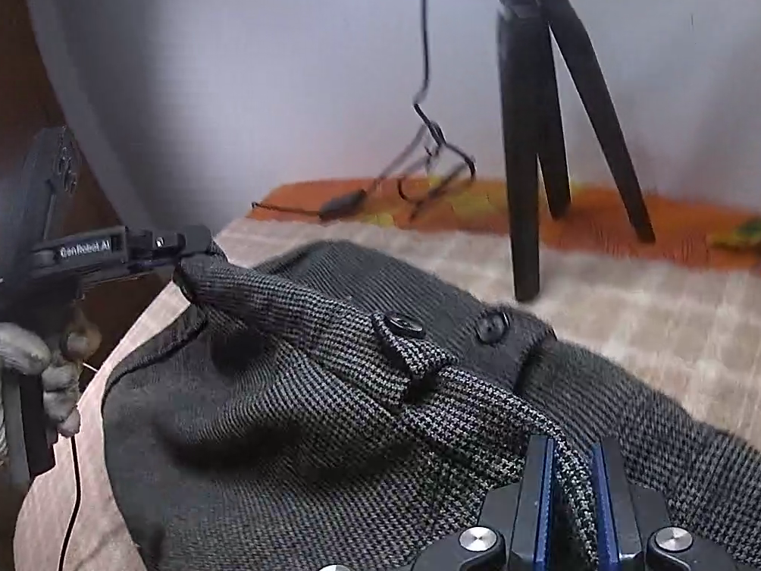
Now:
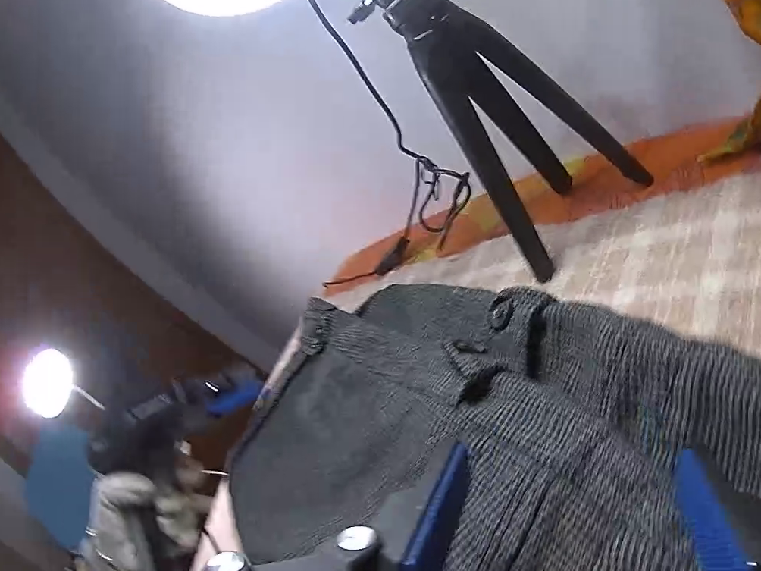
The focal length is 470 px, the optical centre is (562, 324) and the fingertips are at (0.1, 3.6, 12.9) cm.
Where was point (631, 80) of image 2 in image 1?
[669, 132]
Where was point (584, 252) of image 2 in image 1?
[577, 288]
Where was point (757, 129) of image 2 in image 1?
out of view
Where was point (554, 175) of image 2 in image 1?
[556, 193]
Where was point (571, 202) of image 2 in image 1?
[564, 228]
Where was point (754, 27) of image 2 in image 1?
out of view
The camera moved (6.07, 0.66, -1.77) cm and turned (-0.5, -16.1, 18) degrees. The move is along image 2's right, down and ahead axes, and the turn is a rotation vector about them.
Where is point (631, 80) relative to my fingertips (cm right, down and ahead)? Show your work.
Same point in image 1: (669, 132)
Lens distortion: large, but it mostly cancels out here
Corrected for the turn = (669, 132) rotated by (0.5, 16.1, -18) degrees = (744, 62)
Shift in x = 744 − 631 = 113 px
Pixels from centre = 744 − 562 = 182 px
Depth = (focal length × move right − pixels from centre × move ahead) / shift = (470 × 6.07 − 182 × (-1.77)) / 113 = (2852.9 − (-322.14)) / 113 = 3175.04 / 113 = 28.1 cm
Right of the camera ≈ 4.6 cm
Down from the camera ≈ -16.4 cm
From the fingertips = (right, down, depth) − fingertips = (4.6, -16.4, 28.1) − (0.1, 3.6, 12.9) = (4.5, -20.0, 15.2) cm
Between the fingers? no
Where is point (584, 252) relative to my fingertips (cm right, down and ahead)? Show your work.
Same point in image 1: (577, 288)
Lens distortion: small
Corrected for the turn = (577, 288) rotated by (0.5, 16.1, -18) degrees = (698, 258)
Shift in x = 698 − 584 = 114 px
Pixels from centre = 698 − 562 = 136 px
Depth = (focal length × move right − pixels from centre × move ahead) / shift = (470 × 6.07 − 136 × (-1.77)) / 114 = (2852.9 − (-240.72)) / 114 = 3093.62 / 114 = 27.1 cm
Right of the camera = (x − centre x) × depth / focal length = (584 − 562) × 27.1 / 470 = 1.3 cm
Down from the camera = (y − centre y) × depth / focal length = (252 − 324) × 27.1 / 470 = -4.2 cm
From the fingertips = (right, down, depth) − fingertips = (1.3, -4.2, 27.1) − (0.1, 3.6, 12.9) = (1.2, -7.8, 14.2) cm
Between the fingers? no
